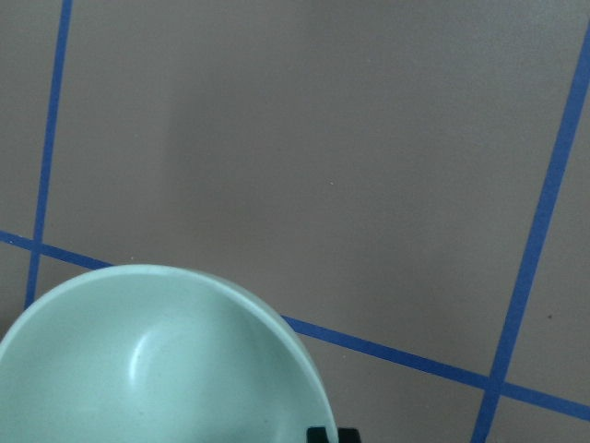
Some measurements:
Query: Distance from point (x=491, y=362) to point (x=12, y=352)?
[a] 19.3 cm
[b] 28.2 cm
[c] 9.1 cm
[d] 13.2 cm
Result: [b]
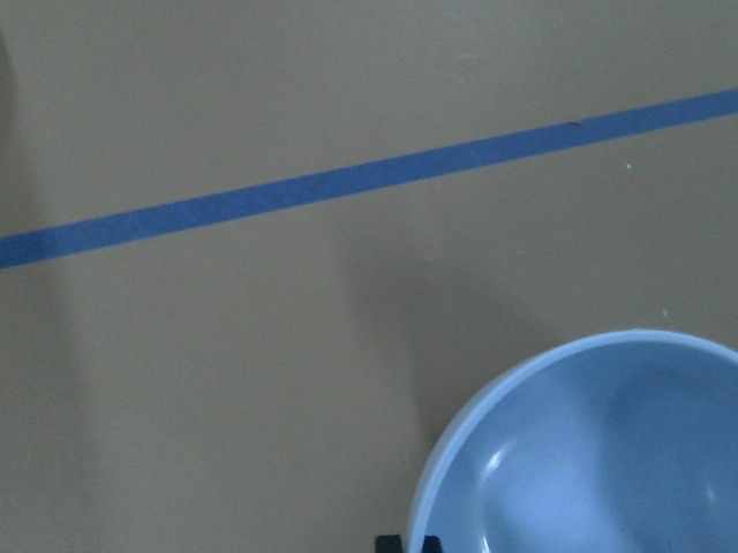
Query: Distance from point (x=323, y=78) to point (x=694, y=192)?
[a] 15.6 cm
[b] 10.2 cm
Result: [a]
